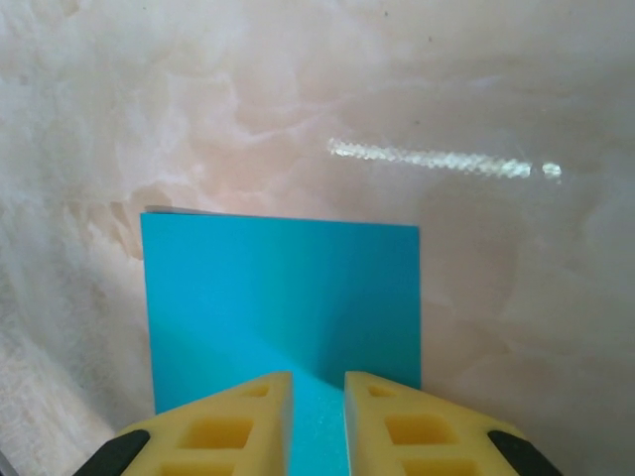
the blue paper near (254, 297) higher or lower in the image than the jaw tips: Higher.
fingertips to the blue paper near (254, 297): 0.03m.
